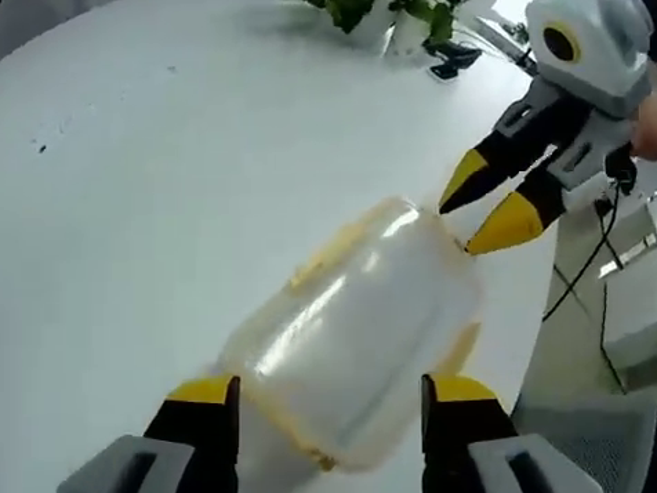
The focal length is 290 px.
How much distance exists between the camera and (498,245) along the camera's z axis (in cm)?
15.0

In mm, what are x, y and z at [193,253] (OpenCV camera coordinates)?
(-109, 6, 220)

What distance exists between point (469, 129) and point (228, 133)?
395 mm

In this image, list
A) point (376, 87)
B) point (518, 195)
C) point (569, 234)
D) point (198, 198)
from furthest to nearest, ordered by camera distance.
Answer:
point (569, 234) > point (376, 87) > point (198, 198) > point (518, 195)

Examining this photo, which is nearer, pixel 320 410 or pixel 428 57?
pixel 320 410

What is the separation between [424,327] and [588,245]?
295.4 centimetres

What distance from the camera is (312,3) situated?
1.535ft

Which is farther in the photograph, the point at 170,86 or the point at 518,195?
the point at 170,86

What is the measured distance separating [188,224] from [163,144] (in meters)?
0.106

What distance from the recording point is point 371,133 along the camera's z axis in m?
0.348

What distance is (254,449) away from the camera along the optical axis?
0.165m

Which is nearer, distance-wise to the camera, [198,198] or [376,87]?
[198,198]

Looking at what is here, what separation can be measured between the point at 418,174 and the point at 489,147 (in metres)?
0.163

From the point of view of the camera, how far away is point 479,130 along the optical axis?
1.479 ft

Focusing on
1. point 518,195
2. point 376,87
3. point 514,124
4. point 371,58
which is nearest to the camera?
point 518,195

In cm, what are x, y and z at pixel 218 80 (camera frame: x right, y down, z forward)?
(-14.9, -21.7, 32.4)

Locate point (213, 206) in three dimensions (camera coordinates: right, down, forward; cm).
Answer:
(-10.2, -3.5, 24.3)

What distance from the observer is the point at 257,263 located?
9.13 inches

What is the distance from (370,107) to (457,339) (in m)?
0.319

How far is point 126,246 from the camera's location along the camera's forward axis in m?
0.204

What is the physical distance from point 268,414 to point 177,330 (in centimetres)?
8.9

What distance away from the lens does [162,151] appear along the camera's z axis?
253 mm

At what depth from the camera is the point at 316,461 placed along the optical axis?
0.562 feet
